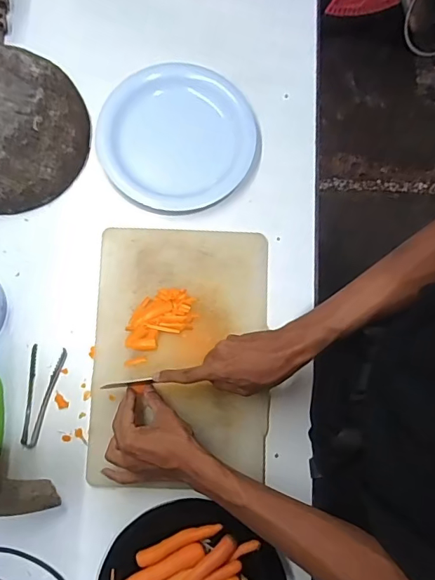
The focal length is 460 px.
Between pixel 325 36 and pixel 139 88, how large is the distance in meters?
1.248

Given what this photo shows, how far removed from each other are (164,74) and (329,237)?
1084mm

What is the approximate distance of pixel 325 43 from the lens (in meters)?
1.722

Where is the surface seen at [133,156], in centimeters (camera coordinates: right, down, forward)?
(-11.8, -18.2, 68.2)

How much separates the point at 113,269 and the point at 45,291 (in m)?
0.102

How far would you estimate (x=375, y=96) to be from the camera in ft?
5.713

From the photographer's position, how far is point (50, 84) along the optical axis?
2.182 feet

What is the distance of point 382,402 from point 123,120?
0.523 m

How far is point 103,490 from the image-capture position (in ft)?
1.896

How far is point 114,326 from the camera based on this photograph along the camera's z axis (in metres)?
0.622

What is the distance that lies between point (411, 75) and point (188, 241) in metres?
1.489

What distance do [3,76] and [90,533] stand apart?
0.613m

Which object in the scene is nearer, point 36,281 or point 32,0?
point 36,281

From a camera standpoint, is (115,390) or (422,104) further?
(422,104)

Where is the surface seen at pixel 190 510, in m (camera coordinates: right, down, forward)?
(-0.034, 0.278, 0.547)

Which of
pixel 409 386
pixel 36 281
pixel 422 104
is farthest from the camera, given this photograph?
pixel 422 104

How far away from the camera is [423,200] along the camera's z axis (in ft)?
5.577

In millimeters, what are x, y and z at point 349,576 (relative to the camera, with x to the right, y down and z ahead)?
(117, 254, 377)

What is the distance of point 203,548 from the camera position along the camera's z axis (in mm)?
530

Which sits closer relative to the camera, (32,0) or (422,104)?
(32,0)

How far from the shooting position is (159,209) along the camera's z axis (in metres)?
0.668

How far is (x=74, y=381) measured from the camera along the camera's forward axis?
1.995 feet

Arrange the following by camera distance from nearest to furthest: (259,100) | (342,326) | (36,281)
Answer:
(342,326) < (36,281) < (259,100)
